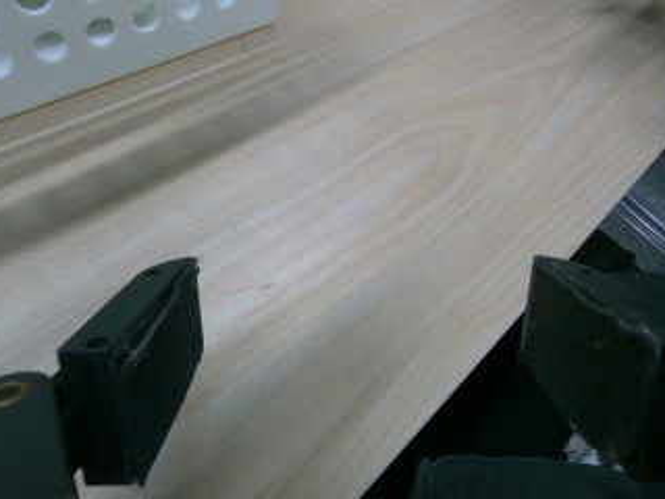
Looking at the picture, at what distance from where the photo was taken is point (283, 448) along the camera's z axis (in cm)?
11.3

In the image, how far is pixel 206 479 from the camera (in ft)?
0.347

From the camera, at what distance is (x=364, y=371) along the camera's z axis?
0.128 metres

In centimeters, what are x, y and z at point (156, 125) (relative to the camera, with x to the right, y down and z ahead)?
(-5.8, -4.1, 14.9)

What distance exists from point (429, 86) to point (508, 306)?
100 mm

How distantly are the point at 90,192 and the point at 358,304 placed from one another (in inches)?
3.39

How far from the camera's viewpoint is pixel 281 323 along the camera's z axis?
128 millimetres

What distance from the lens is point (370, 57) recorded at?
193 millimetres

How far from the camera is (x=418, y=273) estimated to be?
14.7 cm

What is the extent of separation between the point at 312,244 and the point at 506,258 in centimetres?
7.0

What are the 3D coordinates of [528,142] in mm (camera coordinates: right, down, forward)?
(84, -46, 192)

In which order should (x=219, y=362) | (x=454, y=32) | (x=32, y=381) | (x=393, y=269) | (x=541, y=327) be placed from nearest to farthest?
(x=32, y=381), (x=541, y=327), (x=219, y=362), (x=393, y=269), (x=454, y=32)

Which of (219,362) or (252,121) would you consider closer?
(219,362)

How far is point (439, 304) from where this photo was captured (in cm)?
14.4

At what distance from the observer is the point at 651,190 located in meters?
0.976

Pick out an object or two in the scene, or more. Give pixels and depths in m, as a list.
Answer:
- white perforated wall [44,63]: 0.129 m

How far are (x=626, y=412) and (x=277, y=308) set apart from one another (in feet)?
0.285

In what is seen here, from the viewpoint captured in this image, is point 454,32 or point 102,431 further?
point 454,32
